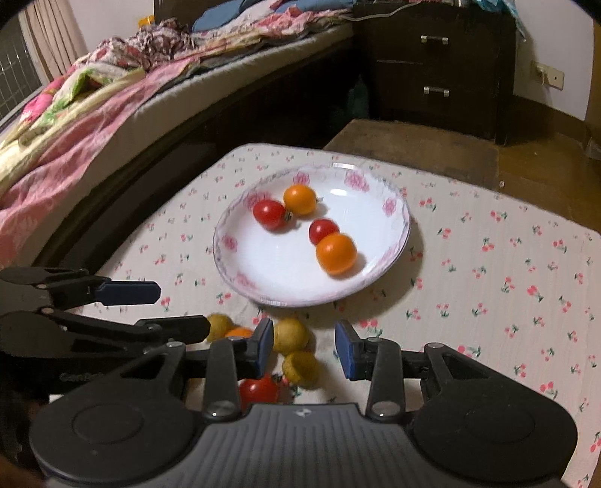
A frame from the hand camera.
**Less than 2 cm between the lens and the point at <500, 459>? Return JSON.**
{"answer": false}

**is the yellow fruit at <301, 369> further away than 27 cm from cam
Return JSON.**
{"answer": false}

**Estimate the distance between the camera and the red tomato at <259, 390>. Measure in cm. Return JSON.**
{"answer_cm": 17.2}

**Need depth of the point at <235, 66> from the camera. Measure in cm. Return JSON.**
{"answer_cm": 43.9}

**Ranking the point at <95, 258> and the point at <301, 373> by distance from the camera, which comes out farther? Return JSON.**
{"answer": "point at <95, 258>"}

**How far away does the point at <400, 181> sit from the point where this was shot, in cm? Return JSON.**
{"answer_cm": 30.7}

**Please report the distance between the lens and the point at <494, 235>. Measure in cm. Return JSON.**
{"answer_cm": 23.3}

**does the point at <361, 372> sit further than 7 cm away from the lens
Return JSON.**
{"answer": true}

